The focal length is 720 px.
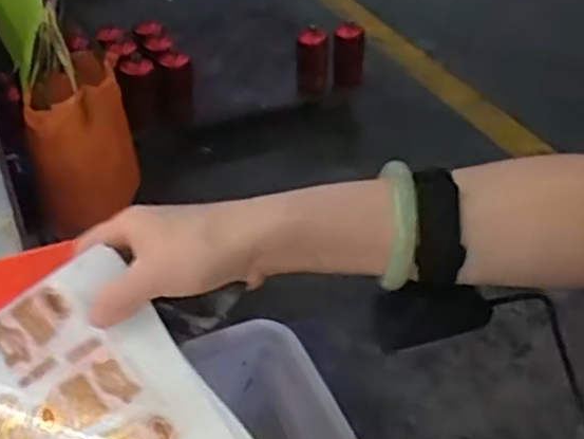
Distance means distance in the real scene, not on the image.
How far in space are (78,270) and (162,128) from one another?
146.2 centimetres

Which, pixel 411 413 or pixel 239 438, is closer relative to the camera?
pixel 239 438

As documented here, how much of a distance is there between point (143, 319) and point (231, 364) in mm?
751

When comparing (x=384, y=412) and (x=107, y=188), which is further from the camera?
(x=384, y=412)

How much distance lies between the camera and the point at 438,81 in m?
2.355

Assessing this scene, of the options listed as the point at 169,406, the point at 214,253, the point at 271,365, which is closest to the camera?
the point at 214,253

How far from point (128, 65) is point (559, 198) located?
1.549 m

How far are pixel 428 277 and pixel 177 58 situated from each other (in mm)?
1548

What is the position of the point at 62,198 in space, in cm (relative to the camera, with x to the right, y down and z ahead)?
(-30.9, -2.8, 96.3)

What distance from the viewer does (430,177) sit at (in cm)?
41.8

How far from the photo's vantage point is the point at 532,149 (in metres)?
2.089

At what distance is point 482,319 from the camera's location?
454mm

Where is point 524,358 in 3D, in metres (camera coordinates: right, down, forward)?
(0.421, 0.251, 1.320)

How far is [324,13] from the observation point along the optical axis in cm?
276.3

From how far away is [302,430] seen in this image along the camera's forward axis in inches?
43.14

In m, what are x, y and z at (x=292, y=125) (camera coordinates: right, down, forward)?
(0.000, -0.260, 1.996)

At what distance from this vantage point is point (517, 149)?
2182mm

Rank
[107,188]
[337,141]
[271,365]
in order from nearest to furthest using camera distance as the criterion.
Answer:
[107,188] < [271,365] < [337,141]

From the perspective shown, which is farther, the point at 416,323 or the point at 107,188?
the point at 107,188

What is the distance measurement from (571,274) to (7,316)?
35.6 centimetres

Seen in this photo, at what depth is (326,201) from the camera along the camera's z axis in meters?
0.415

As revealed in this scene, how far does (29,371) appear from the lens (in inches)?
19.06
